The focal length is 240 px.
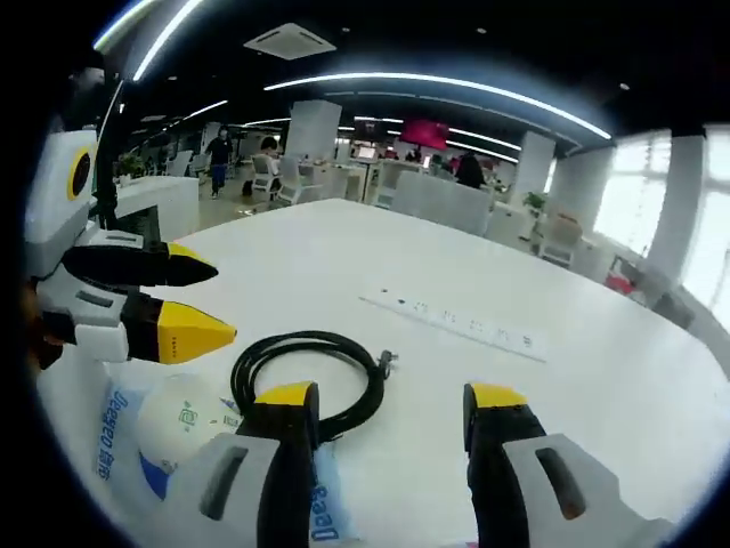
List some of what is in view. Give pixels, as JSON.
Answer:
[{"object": "paper cup", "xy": [183, 414]}, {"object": "counter", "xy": [593, 377]}]

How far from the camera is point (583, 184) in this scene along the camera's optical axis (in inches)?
127.61

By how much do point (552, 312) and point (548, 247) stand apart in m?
2.75

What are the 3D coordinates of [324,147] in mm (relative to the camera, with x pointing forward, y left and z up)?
(4278, 1291, 2672)

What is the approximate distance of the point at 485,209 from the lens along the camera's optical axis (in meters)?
1.04

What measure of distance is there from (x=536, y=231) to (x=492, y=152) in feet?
8.34

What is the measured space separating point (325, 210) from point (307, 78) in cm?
427.4

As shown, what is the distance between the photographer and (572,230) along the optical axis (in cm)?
233.3

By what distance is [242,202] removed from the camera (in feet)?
10.70

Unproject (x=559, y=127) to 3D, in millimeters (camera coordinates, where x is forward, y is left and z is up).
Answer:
(3070, -3294, 2924)

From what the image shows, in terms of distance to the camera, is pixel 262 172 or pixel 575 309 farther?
pixel 262 172

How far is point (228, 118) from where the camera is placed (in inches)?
132.33

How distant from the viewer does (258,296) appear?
29.6 cm

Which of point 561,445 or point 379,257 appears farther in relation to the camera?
point 379,257

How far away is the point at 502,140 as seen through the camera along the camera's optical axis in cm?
415.4

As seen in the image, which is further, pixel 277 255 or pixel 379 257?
pixel 379 257

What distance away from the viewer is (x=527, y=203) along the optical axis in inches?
120.12

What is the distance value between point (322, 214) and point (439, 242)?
36.8cm
